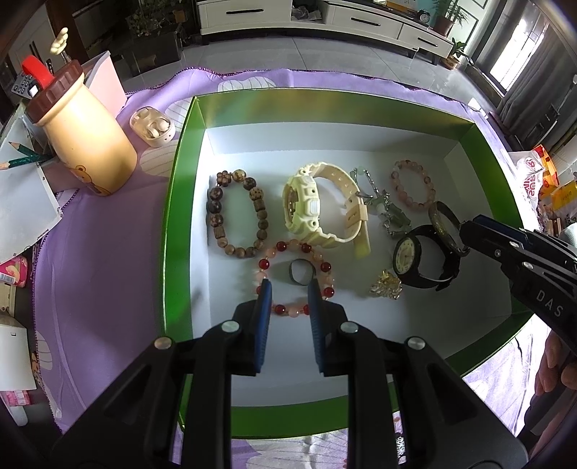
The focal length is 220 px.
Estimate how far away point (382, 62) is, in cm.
112.0
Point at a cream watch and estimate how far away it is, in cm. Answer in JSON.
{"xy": [301, 201], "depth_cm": 13.9}
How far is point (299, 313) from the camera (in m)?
0.15
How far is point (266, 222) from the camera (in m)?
0.17
